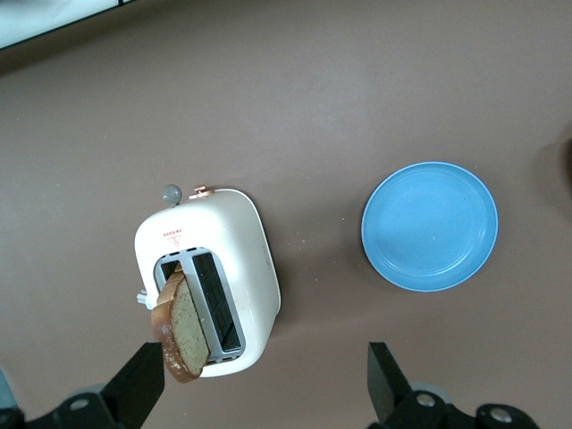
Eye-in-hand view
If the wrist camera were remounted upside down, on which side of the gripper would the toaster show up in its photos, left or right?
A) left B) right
B
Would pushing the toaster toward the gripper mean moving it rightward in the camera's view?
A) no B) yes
B
